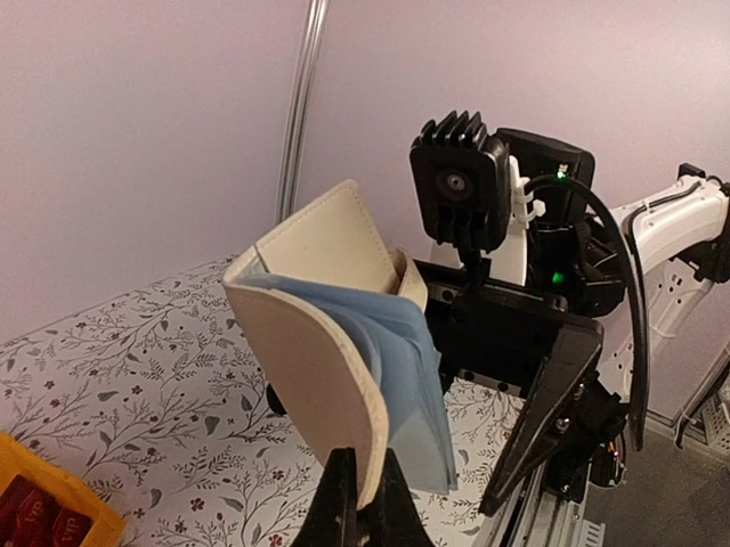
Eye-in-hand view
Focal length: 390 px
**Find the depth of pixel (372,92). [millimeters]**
744 mm.

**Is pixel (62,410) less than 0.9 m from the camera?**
Yes.

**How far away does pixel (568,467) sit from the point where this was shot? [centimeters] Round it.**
46 cm.

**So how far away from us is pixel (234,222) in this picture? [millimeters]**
843 mm.

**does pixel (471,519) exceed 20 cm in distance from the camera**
Yes.

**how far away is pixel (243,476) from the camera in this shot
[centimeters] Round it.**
40 cm.

